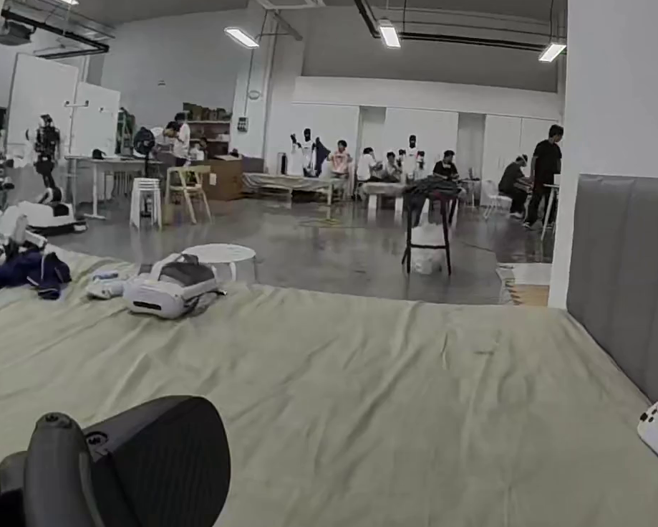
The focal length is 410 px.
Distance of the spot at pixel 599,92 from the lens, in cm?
That's 90.0 centimeters.
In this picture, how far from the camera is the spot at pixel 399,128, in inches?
Roughly 296.9 inches from the viewpoint.
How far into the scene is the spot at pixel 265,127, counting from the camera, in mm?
I'd estimate 8155 millimeters.
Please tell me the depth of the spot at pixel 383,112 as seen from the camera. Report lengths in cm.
Maybe 760.1 centimeters.
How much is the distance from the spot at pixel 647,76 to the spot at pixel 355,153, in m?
Roughly 7.385 meters.
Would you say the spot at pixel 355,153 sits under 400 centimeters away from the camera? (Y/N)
N
